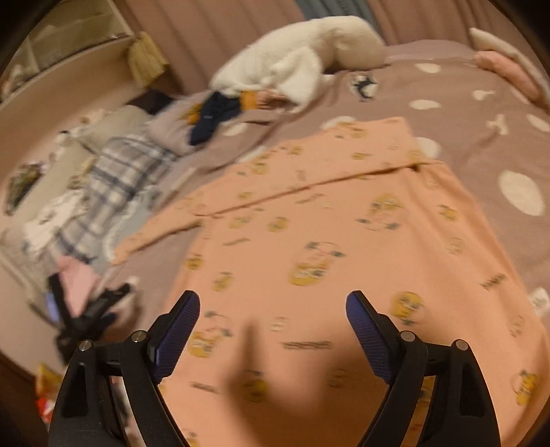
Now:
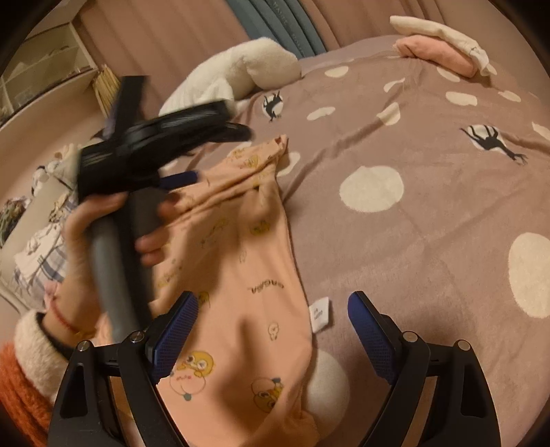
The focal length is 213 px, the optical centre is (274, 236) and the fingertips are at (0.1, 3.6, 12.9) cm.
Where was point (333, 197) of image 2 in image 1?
[500, 195]
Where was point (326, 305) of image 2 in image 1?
[544, 294]
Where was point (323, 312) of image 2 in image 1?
[546, 300]
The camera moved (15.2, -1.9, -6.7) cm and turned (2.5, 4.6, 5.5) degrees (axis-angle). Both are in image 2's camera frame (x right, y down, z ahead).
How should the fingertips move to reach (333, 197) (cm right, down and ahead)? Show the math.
Match in image 1: (500, 195)
Lens distortion: too large to triangulate
Estimated depth ≈ 19.9 cm
Right of the camera ≈ 5.8 cm
Down from the camera ≈ -3.8 cm
From the fingertips = (right, down, depth) - fingertips = (5.8, -3.8, 19.9) - (0.1, 3.6, 12.9) = (5.7, -7.4, 7.0) cm
If I closed now, would that point be between the fingertips? no
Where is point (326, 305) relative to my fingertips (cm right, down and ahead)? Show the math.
Match in image 1: (544, 294)
Lens distortion: too large to triangulate
Estimated depth ≈ 12.5 cm
Right of the camera ≈ 3.2 cm
Down from the camera ≈ 4.3 cm
From the fingertips = (right, down, depth) - fingertips = (3.2, 4.3, 12.5) - (0.1, 3.6, 12.9) = (3.1, 0.7, -0.4) cm
If I closed now, would that point be between the fingertips? maybe
